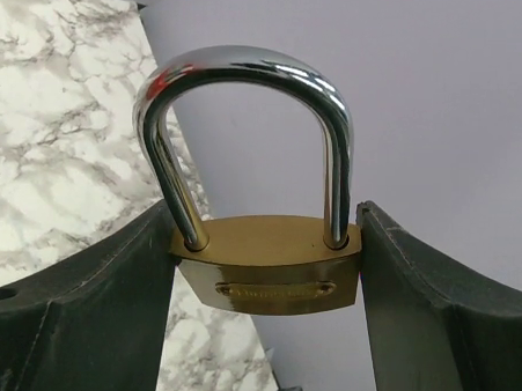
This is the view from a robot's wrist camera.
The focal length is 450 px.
The span of the brass padlock from edge to edge is 5cm.
